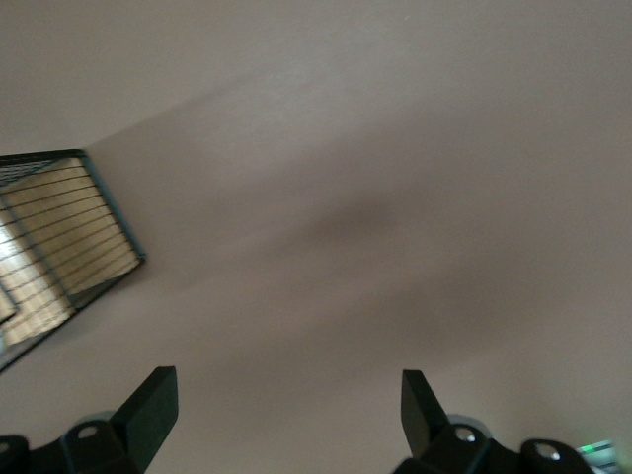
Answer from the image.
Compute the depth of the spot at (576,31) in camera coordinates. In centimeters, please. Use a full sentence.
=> The scene depth at the spot at (576,31) is 41.6 centimeters.
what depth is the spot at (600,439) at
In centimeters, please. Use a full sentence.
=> Looking through the camera, the spot at (600,439) is about 57.6 centimeters away.
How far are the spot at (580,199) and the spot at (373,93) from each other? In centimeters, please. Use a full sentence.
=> The vector from the spot at (580,199) to the spot at (373,93) has a length of 28.9 centimeters.
